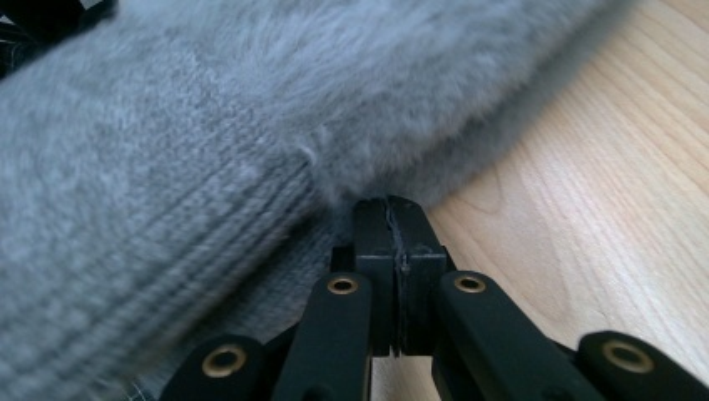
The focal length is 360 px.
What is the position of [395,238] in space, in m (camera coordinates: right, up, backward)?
(0.009, -0.008, -0.081)

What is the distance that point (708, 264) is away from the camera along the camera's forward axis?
10.1 cm

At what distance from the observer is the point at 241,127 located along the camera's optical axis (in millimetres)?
85

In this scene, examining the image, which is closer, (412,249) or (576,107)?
(412,249)

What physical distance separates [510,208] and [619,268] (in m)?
0.03

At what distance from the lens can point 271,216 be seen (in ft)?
0.27

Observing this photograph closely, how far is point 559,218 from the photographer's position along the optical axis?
0.372 ft

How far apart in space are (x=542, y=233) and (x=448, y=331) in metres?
0.07

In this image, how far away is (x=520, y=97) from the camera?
0.341 feet

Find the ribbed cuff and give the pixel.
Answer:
(208, 126)

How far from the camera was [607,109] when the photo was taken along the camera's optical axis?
124mm

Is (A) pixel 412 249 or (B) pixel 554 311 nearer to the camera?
(A) pixel 412 249

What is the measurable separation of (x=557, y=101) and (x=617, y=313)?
72 millimetres

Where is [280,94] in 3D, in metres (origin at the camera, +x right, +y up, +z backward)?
(-0.018, 0.026, -0.088)

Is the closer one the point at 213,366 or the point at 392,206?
the point at 213,366

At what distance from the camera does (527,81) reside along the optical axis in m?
0.10

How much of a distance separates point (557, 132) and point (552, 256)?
4.4cm

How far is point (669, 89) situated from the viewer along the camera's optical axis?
0.401 feet
